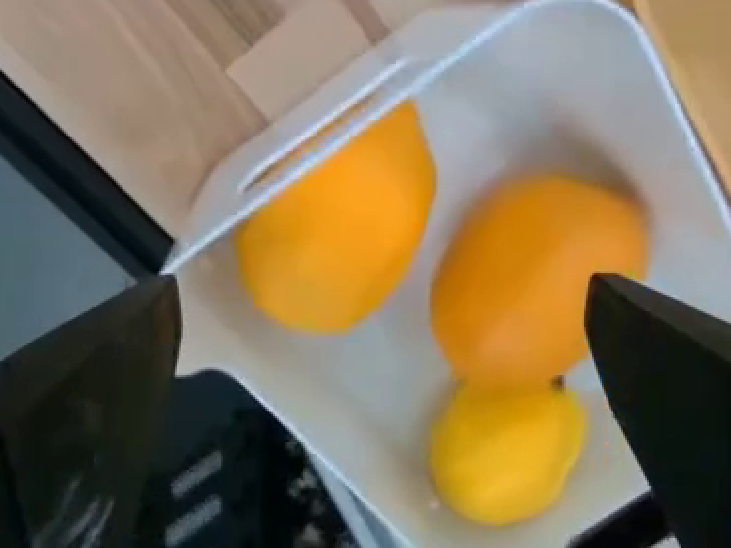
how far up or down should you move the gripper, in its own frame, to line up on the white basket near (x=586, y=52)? 0.03 m up
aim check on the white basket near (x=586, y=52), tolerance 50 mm nope
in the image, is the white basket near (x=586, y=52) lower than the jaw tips nope
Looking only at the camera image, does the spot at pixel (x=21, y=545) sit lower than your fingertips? yep
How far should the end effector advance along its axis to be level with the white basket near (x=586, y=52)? approx. 0.08 m
